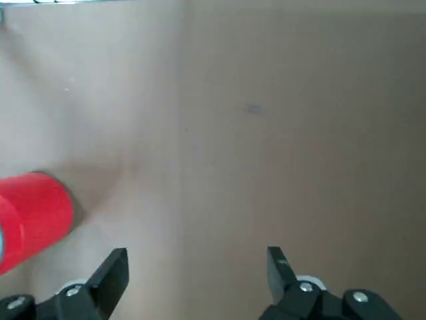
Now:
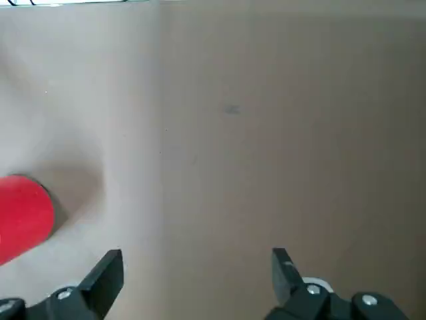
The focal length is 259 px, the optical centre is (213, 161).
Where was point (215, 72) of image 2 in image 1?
[234, 69]
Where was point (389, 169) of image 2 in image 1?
[413, 169]
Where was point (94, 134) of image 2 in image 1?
[112, 131]
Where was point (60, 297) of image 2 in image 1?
on the gripper
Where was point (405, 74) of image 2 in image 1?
out of view
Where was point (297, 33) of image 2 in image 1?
[319, 29]
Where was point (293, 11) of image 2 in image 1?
[316, 6]
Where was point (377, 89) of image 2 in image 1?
[402, 87]
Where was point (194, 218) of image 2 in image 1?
[211, 217]
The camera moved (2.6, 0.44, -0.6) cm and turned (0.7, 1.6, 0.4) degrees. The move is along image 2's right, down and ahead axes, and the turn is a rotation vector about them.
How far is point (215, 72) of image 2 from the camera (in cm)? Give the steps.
Same point in image 1: (234, 69)
Lens distortion: small
With the camera's turn undone = (234, 69) rotated by (-0.7, -1.6, -0.4) degrees = (226, 73)
Parallax in x = 226 - 215 = 11 px
Pixels from centre = 226 - 213 = 13 px
Depth = (focal length * move right - pixels from centre * move ahead) / parallax = (259 * 2.6 - 13 * (-0.6)) / 11 = (673.4 - (-7.8)) / 11 = 681.2 / 11 = 61.9 cm
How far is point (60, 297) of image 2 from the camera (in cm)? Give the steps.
Same point in image 1: it moves with the camera, so can't triangulate
Estimated depth: about 9.5 cm
